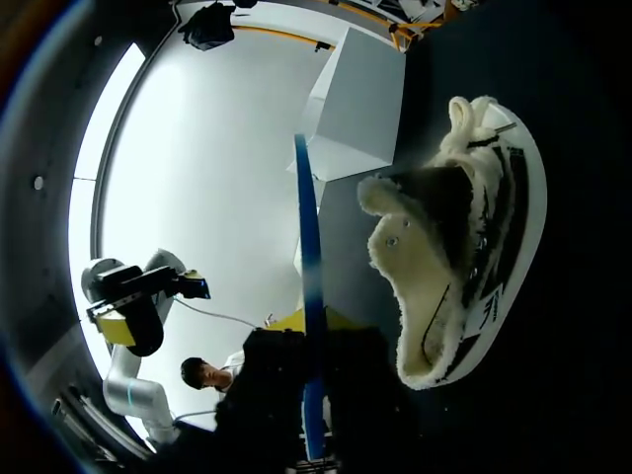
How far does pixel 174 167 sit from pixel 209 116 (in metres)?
0.45

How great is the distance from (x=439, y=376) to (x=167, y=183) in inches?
63.78

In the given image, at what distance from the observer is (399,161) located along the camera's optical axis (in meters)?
0.30

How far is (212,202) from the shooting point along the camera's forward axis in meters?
1.26

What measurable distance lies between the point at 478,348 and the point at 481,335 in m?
0.02

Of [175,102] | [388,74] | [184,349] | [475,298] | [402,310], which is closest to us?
[475,298]

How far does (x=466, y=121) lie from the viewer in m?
0.10

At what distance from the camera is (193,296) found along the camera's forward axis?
0.586ft

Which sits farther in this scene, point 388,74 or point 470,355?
point 388,74

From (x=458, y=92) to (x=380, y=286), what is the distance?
12.07 inches

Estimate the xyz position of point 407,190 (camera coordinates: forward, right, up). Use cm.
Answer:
(8.5, 4.0, 2.0)

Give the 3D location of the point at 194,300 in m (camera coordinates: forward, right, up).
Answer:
(1.257, -0.898, -0.470)

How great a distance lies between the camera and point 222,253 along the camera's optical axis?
4.263 feet

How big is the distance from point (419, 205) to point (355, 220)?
34.4cm

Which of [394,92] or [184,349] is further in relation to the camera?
[184,349]

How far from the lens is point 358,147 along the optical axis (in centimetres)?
30.4

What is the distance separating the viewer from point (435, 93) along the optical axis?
8.72 inches

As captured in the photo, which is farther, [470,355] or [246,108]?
[246,108]

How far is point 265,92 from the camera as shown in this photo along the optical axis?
1258mm

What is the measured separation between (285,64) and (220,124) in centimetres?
75.2

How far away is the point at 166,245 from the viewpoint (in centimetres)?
117.8

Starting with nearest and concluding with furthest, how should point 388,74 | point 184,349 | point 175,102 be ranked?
1. point 388,74
2. point 175,102
3. point 184,349

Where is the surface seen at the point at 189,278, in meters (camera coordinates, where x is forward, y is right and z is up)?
(0.176, -0.129, -0.043)
